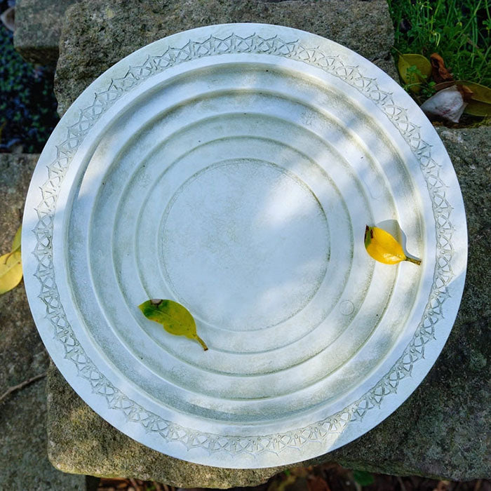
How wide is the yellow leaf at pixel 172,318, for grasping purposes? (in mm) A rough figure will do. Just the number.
26

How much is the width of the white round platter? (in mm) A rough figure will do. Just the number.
403

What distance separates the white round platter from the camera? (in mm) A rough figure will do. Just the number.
682

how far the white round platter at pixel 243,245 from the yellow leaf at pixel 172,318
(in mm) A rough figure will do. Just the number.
96

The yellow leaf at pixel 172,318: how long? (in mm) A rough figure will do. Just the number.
70

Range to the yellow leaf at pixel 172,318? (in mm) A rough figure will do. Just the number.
652

